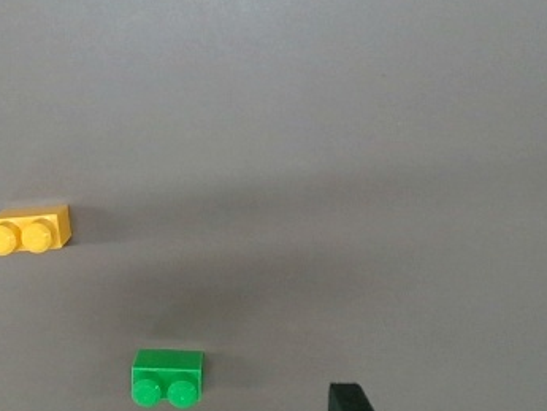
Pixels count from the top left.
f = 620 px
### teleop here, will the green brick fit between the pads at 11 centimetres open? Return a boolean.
True

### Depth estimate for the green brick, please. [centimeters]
54.8

